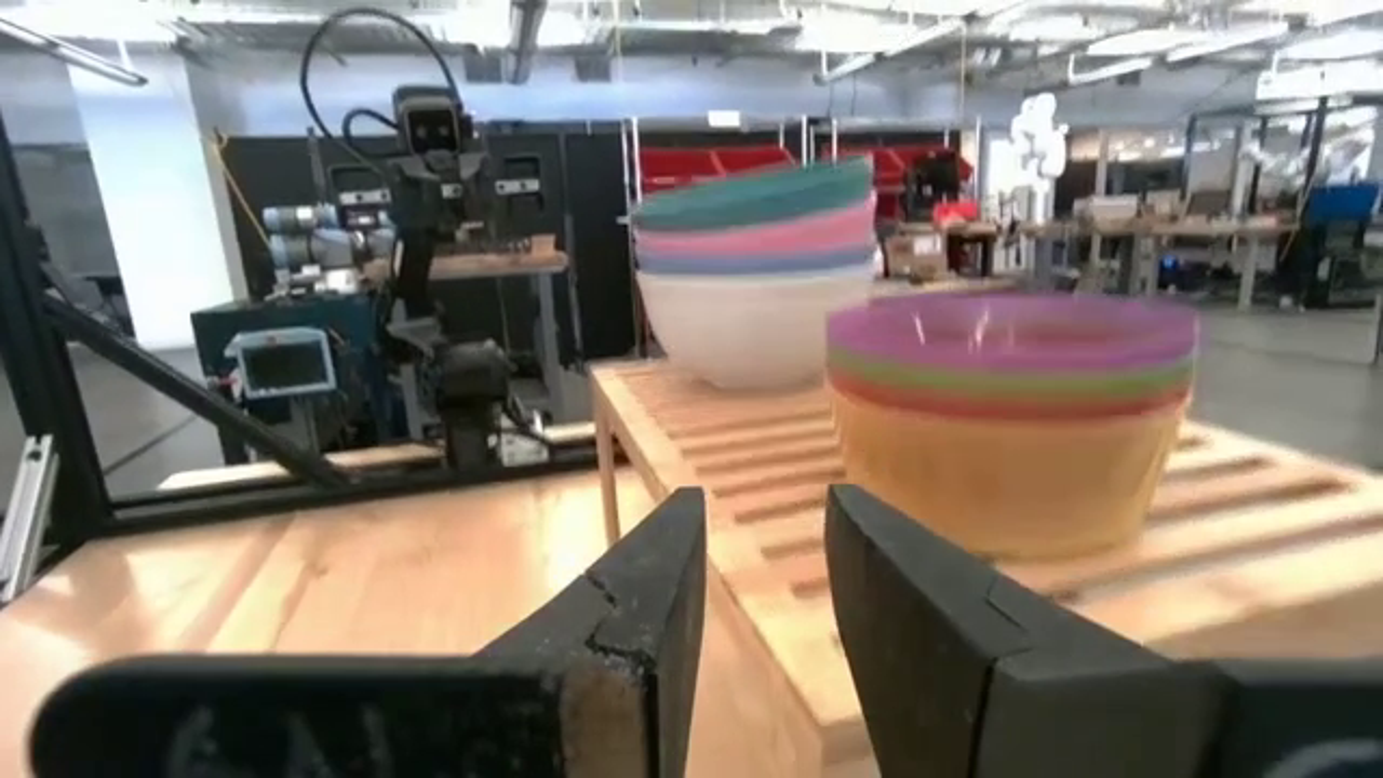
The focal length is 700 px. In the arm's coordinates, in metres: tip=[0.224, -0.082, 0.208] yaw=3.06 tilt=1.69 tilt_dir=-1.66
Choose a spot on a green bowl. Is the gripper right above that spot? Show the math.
Green bowl: at (1012, 372)
Going straight down, the gripper lands: below the image
Offset right in the image ~ 0.080 m
Offset up in the image ~ 0.092 m
Image right, in the arm's axes = (cos(yaw), sin(yaw)) = (cos(3.06), sin(3.06)) = (-0.997, 0.082)
Image up, in the arm's axes = (-sin(yaw), cos(yaw)) = (-0.082, -0.997)
Move = offset right * image right + offset up * image up = 0.080 * (-0.997, 0.082) + 0.092 * (-0.082, -0.997) = (-0.087, -0.085) m
Goal = tip + move = (0.224, -0.082) + (-0.087, -0.085) = (0.137, -0.167) m
Distance to move = sqrt((-0.087)**2 + (-0.085)**2) = 0.122 m
Lined up (within 0.02 m)? 0.122 >= 0.02, so no
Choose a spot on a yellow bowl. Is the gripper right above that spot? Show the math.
Yellow bowl: at (1005, 476)
Going straight down, the gripper lands: below the image
Offset right in the image ~ 0.081 m
Offset up in the image ~ 0.094 m
Image right, in the arm's axes = (cos(yaw), sin(yaw)) = (cos(3.06), sin(3.06)) = (-0.997, 0.082)
Image up, in the arm's axes = (-sin(yaw), cos(yaw)) = (-0.082, -0.997)
Move = offset right * image right + offset up * image up = 0.081 * (-0.997, 0.082) + 0.094 * (-0.082, -0.997) = (-0.088, -0.087) m
Goal = tip + move = (0.224, -0.082) + (-0.088, -0.087) = (0.136, -0.169) m
Distance to move = sqrt((-0.088)**2 + (-0.087)**2) = 0.124 m
Lined up (within 0.02 m)? 0.124 >= 0.02, so no
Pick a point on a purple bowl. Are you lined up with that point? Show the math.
Purple bowl: at (1012, 327)
Going straight down, the gripper lands: below the image
Offset right in the image ~ 0.114 m
Offset up in the image ~ 0.169 m
Image right, in the arm's axes = (cos(yaw), sin(yaw)) = (cos(3.06), sin(3.06)) = (-0.997, 0.082)
Image up, in the arm's axes = (-sin(yaw), cos(yaw)) = (-0.082, -0.997)
Move = offset right * image right + offset up * image up = 0.114 * (-0.997, 0.082) + 0.169 * (-0.082, -0.997) = (-0.128, -0.159) m
Goal = tip + move = (0.224, -0.082) + (-0.128, -0.159) = (0.096, -0.241) m
Distance to move = sqrt((-0.128)**2 + (-0.159)**2) = 0.204 m
Lined up (within 0.02 m)? 0.204 >= 0.02, so no
